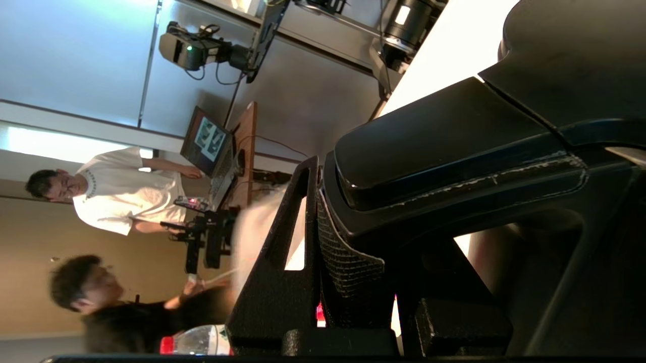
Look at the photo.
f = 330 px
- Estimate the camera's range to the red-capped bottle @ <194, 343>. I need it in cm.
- 59.0cm
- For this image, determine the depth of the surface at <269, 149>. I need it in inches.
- 72.3in
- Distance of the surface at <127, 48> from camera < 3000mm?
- yep
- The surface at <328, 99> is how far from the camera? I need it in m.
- 1.753m
